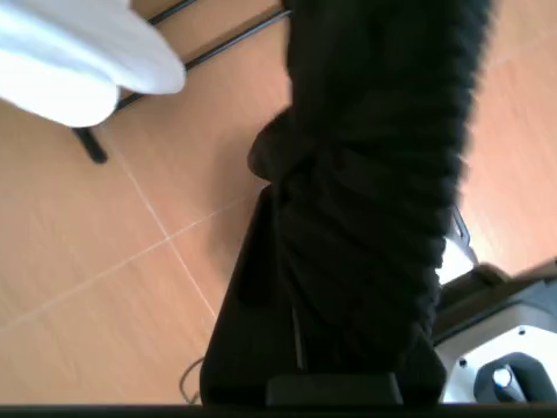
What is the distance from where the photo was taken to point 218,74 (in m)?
1.180

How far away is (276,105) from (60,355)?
1.095 m

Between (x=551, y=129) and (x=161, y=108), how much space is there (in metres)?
1.280

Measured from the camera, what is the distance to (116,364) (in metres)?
1.260

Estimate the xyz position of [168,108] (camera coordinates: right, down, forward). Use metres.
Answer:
(-0.345, -0.317, 1.186)

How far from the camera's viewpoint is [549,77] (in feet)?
4.073

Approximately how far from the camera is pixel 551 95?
1.250 metres

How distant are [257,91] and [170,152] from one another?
0.338 meters

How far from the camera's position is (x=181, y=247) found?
1.244 meters

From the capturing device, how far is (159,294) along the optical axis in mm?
1252

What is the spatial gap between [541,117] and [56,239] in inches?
64.62

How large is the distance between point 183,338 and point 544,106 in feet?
4.677

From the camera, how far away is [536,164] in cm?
127.7

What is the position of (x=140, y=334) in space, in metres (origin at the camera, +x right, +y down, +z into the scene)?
(-0.461, 0.422, 1.258)

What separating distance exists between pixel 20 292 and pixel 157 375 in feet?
1.733

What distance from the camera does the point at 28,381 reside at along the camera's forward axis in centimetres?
124.5

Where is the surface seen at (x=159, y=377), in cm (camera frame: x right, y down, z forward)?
(-40.4, 57.4, 127.5)

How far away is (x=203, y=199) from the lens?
4.045ft
